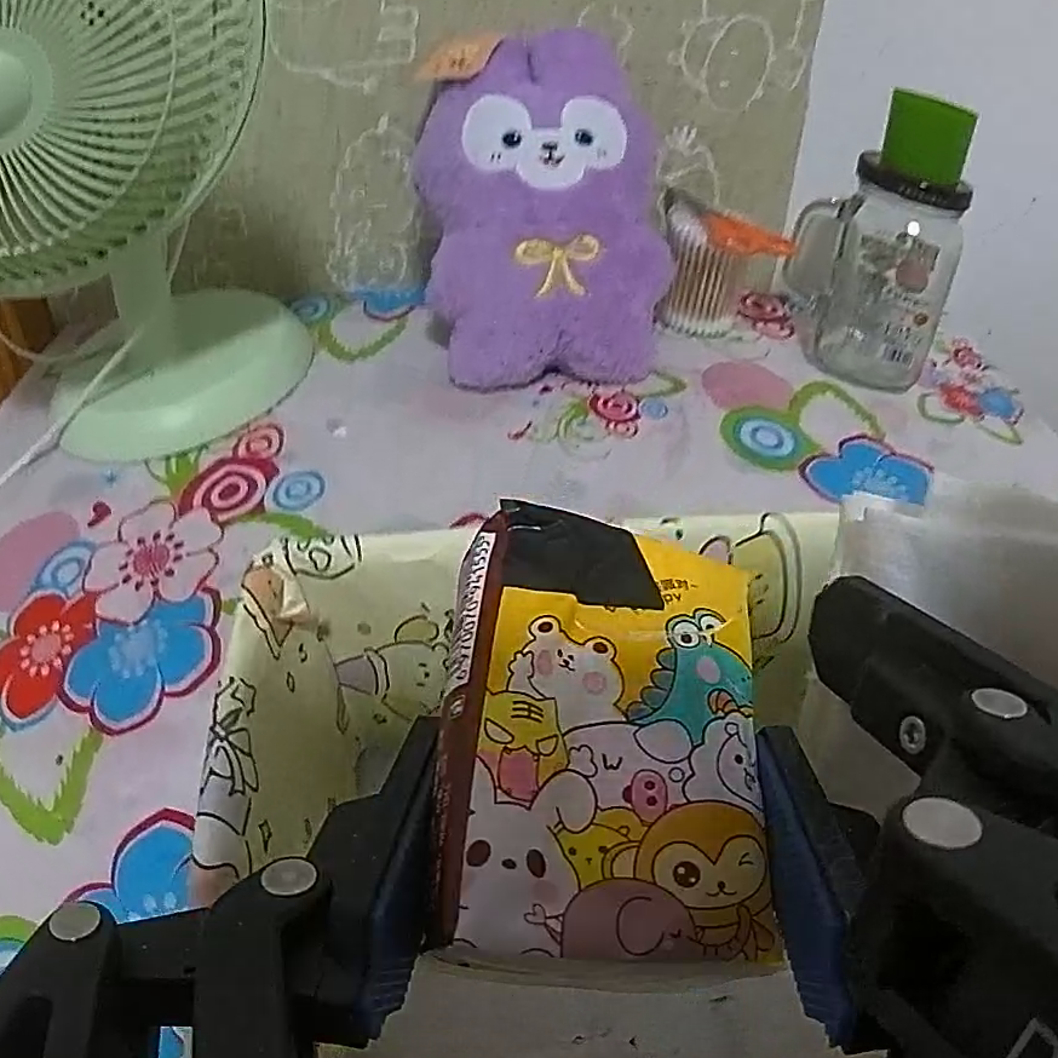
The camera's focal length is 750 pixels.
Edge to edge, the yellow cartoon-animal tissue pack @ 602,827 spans 0.05 m.
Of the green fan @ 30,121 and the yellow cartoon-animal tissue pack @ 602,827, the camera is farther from the green fan.
